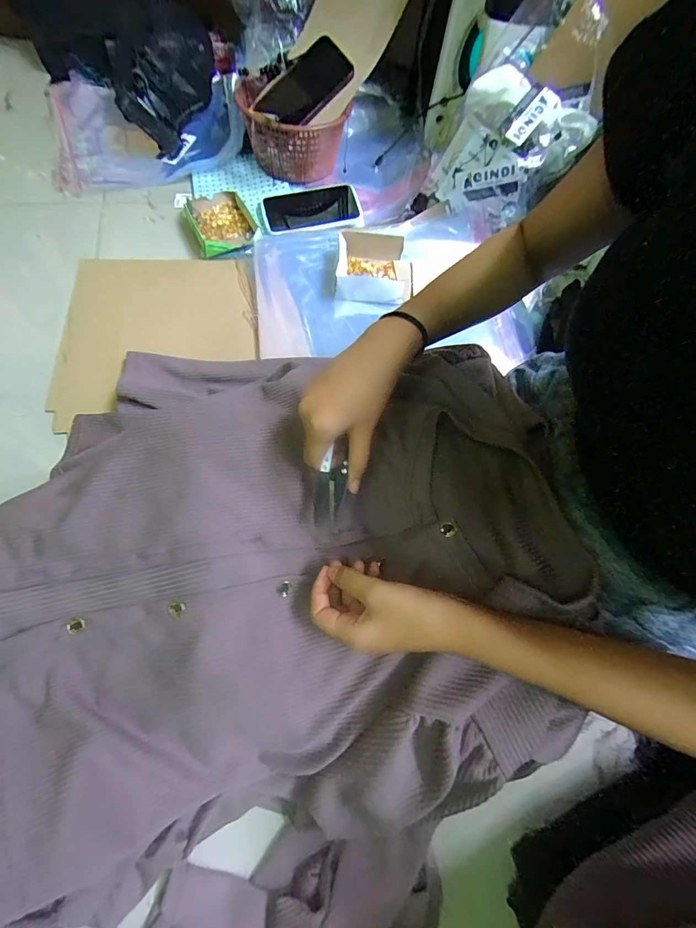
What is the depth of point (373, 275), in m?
0.558
